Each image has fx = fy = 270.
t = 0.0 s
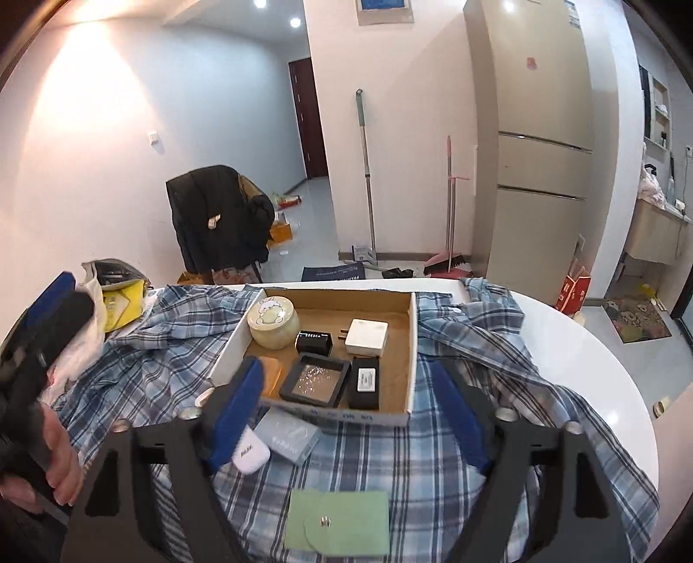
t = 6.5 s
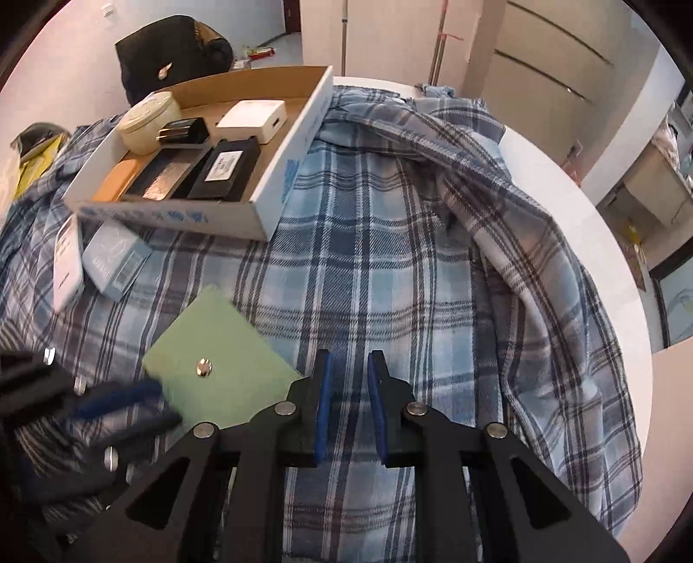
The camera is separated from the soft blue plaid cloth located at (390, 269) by 6.0 inches.
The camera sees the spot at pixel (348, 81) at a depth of 10.4 inches.
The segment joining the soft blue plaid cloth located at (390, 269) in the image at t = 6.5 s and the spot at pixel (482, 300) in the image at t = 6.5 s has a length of 2.3 inches.
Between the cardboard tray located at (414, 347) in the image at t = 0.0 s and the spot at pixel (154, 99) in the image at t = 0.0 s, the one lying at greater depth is the spot at pixel (154, 99) in the image at t = 0.0 s.
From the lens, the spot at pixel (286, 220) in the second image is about 6.5 inches away.
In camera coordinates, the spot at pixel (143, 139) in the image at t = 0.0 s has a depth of 50.7 inches.
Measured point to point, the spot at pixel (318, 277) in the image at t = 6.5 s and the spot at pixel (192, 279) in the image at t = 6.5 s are 3.2 inches apart.
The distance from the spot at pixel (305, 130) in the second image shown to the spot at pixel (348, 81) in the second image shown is 7.3 inches.
